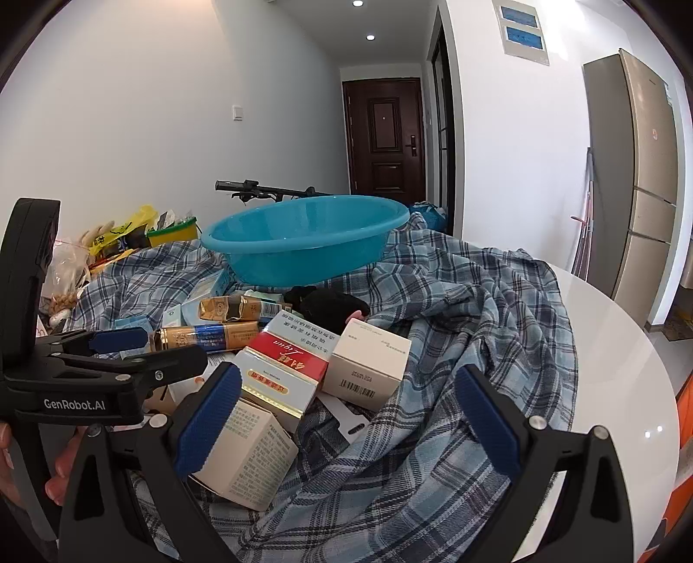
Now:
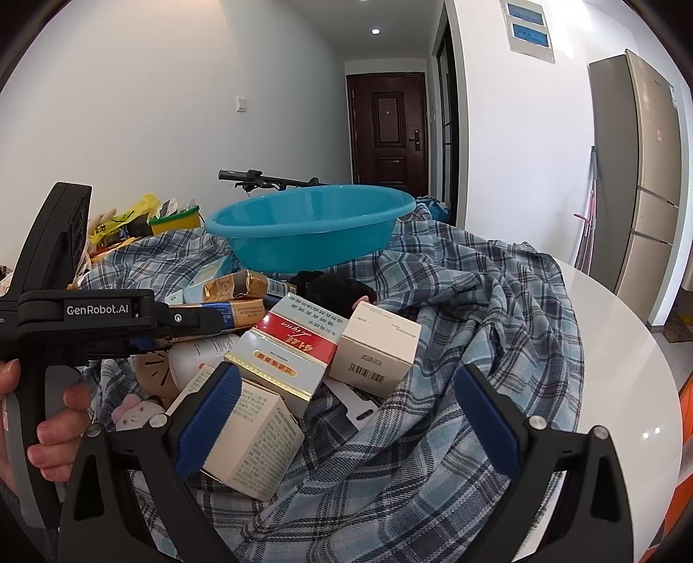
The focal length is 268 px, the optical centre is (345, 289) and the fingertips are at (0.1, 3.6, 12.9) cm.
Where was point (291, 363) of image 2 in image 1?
[283, 381]
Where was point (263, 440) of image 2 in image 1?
[257, 455]
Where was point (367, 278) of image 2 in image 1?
[361, 290]
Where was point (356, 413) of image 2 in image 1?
[348, 427]
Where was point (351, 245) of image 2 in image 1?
[345, 259]
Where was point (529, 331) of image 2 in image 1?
[522, 342]
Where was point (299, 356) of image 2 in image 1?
[291, 374]
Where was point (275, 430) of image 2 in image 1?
[268, 445]
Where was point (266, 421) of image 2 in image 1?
[259, 437]
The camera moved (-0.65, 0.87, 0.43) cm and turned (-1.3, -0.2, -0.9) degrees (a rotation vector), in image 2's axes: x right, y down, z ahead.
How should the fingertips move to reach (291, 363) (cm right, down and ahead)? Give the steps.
Match in image 1: (283, 381)
Lens distortion: too large to triangulate
Depth ≈ 15.1 cm
Right of the camera ≈ -3.2 cm
Down from the camera ≈ 4.3 cm
From the fingertips = (right, down, depth) − fingertips = (-3.2, 4.3, 15.1) − (0.1, 3.6, 12.9) = (-3.3, 0.7, 2.2) cm
Between the fingers? no
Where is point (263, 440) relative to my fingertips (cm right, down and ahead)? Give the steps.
Match in image 1: (257, 455)
Lens distortion: too large to triangulate
Depth ≈ 11.4 cm
Right of the camera ≈ -4.1 cm
Down from the camera ≈ 7.6 cm
From the fingertips = (right, down, depth) − fingertips = (-4.1, 7.6, 11.4) − (0.1, 3.6, 12.9) = (-4.2, 4.0, -1.5) cm
Between the fingers? no
